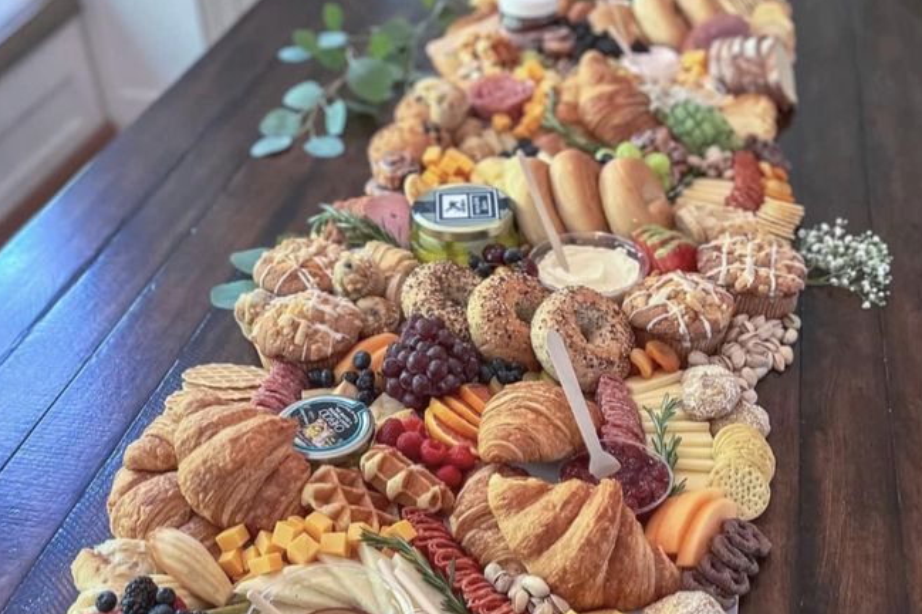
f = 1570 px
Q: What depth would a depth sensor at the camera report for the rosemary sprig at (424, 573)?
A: 93 cm
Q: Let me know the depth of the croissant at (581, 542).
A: 91 cm
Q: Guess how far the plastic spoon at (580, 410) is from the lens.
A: 100 cm
